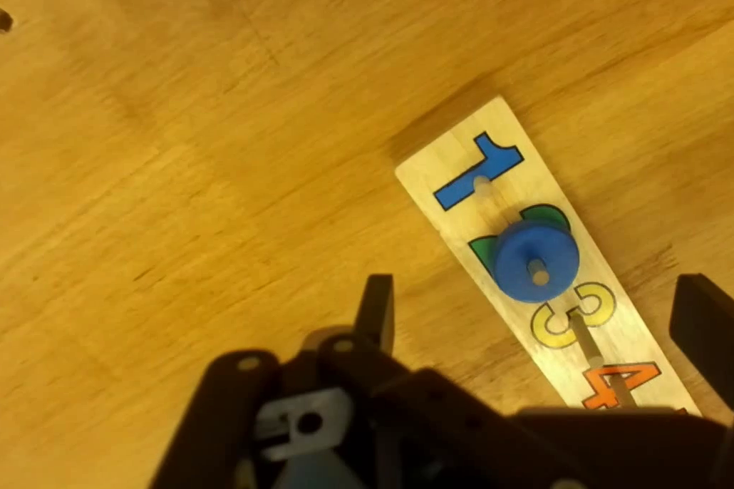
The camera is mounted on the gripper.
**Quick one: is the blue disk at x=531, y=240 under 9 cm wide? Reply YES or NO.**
YES

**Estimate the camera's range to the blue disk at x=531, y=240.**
About 0.220 m from the camera.

